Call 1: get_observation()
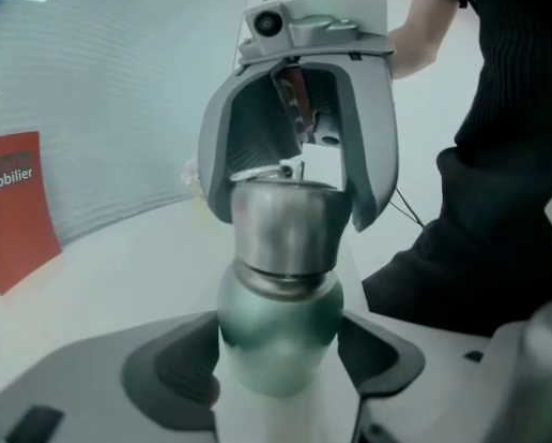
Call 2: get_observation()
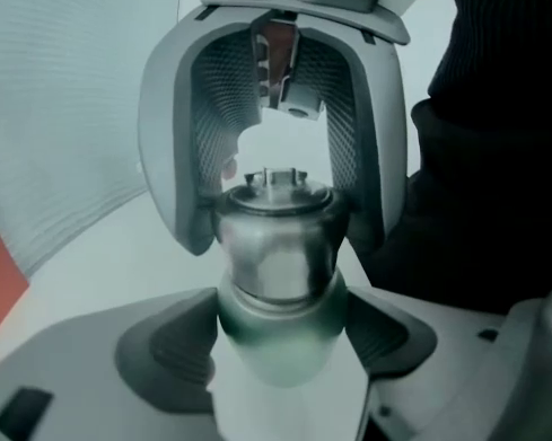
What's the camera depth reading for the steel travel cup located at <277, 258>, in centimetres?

5.8cm

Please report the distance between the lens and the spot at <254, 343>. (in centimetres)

7.7cm

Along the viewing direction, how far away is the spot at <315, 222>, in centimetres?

5.6cm

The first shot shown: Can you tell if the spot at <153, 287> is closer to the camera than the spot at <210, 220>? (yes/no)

Yes

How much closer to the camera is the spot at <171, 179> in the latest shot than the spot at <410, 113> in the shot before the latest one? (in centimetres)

63.7cm

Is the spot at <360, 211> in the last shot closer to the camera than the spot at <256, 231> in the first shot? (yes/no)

No

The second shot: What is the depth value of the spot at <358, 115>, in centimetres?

7.0cm

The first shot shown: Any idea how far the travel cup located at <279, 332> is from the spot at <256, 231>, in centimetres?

4.4cm

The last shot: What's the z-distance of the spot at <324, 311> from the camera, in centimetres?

7.4cm

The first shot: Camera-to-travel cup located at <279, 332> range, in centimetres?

5.9cm

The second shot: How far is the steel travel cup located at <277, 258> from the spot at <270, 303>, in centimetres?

2.6cm

